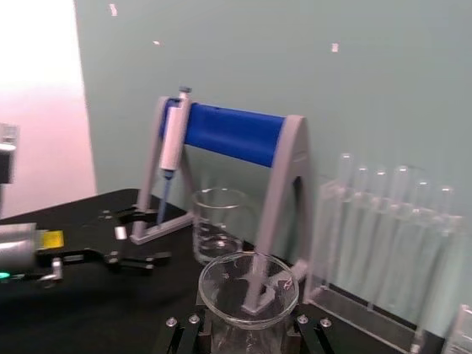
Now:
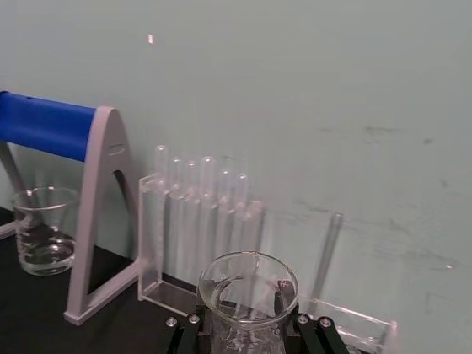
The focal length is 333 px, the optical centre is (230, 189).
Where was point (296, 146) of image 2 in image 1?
out of view
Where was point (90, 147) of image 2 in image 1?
[279, 153]
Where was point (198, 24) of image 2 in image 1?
[394, 28]
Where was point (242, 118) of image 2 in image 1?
[439, 125]
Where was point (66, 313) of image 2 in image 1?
[243, 306]
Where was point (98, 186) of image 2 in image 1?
[283, 191]
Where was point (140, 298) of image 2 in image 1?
[305, 302]
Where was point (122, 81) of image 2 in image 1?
[300, 90]
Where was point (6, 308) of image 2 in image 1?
[191, 293]
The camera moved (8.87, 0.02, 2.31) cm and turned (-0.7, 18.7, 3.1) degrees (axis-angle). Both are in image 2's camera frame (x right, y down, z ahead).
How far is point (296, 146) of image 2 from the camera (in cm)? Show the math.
Same point in image 1: out of view, so can't triangulate
Depth by eye ≈ 39.6 cm
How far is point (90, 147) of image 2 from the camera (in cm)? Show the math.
Same point in image 1: (279, 153)
Lens distortion: small
With the camera's turn undone = (279, 153) rotated by (0.7, -18.7, -3.1) degrees = (167, 149)
Shift in x = 167 − 90 = 77 px
Pixels from centre = 167 − 230 = -63 px
Depth = (focal length × move right − pixels from centre × move ahead) / shift = (333 × 8.87 − (-63) × 2.31) / 77 = (2953.71 − (-145.53)) / 77 = 3099.24 / 77 = 40.2 cm
